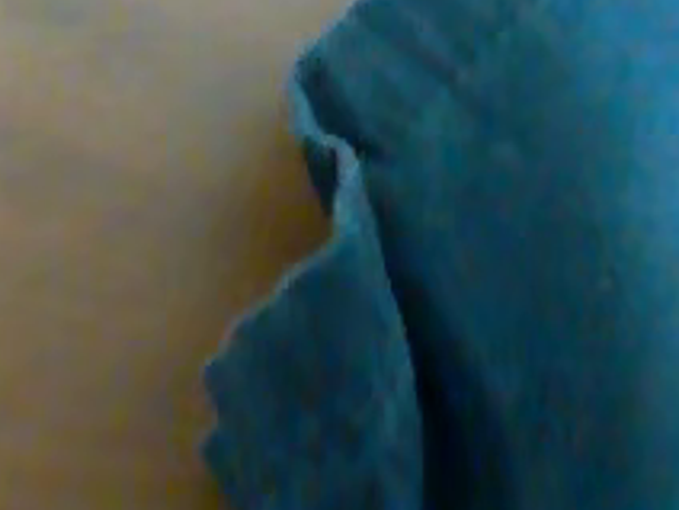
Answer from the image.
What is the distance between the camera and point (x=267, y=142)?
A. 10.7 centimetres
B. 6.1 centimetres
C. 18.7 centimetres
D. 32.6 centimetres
A
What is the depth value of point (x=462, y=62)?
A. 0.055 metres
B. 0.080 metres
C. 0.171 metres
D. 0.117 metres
D
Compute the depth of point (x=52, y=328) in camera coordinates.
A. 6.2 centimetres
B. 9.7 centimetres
B
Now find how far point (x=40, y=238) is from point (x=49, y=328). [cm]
0.8 centimetres
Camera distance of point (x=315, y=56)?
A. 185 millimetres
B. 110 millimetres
B
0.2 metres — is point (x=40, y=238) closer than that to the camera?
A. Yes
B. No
A
